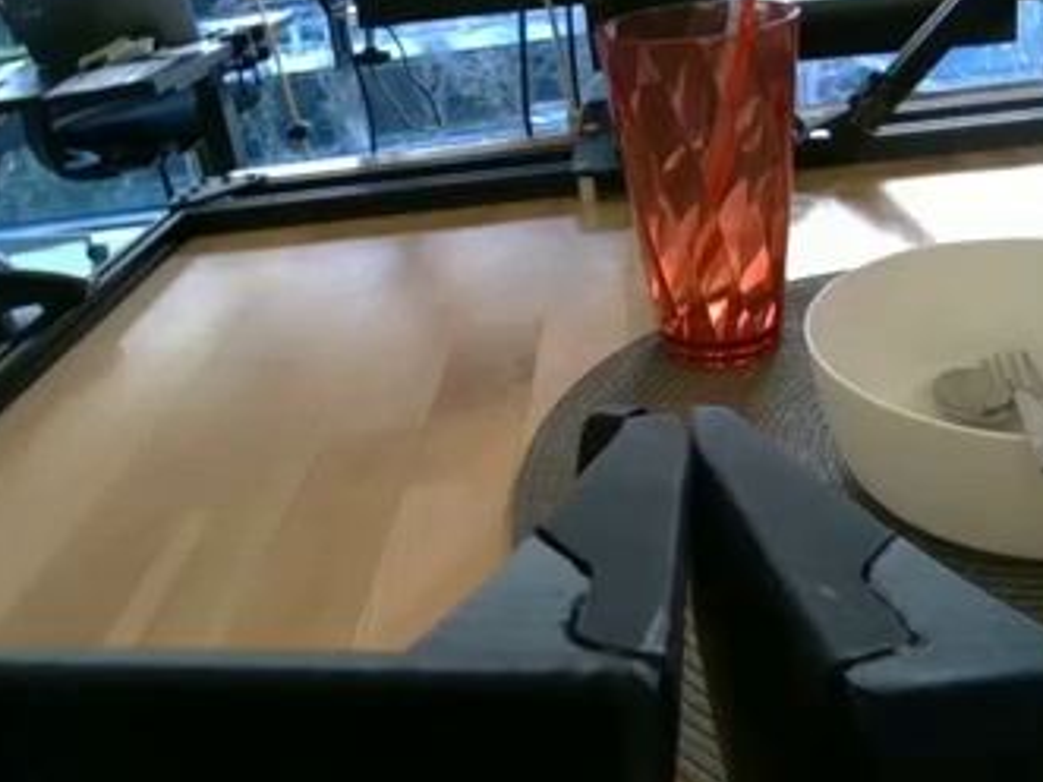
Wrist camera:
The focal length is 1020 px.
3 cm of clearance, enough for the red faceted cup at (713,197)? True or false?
false
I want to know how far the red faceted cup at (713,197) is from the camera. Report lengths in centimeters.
44.6
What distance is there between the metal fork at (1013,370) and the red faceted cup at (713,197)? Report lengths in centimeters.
14.3
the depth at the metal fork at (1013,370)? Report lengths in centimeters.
41.4
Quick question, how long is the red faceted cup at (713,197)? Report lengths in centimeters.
16.9
